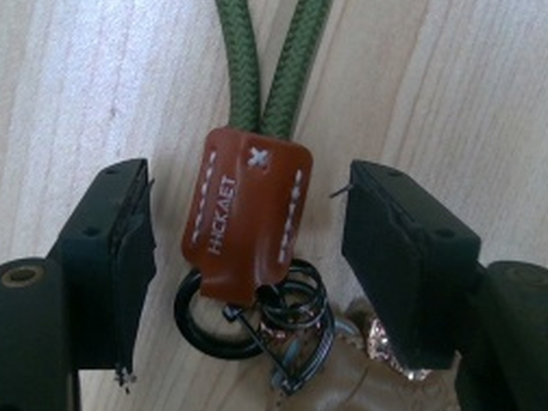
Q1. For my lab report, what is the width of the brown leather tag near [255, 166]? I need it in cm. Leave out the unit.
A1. 2.4

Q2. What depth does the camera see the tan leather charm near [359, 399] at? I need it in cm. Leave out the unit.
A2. 11.4

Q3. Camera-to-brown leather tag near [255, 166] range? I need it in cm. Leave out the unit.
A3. 10.4

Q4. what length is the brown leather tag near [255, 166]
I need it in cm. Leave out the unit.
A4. 3.9

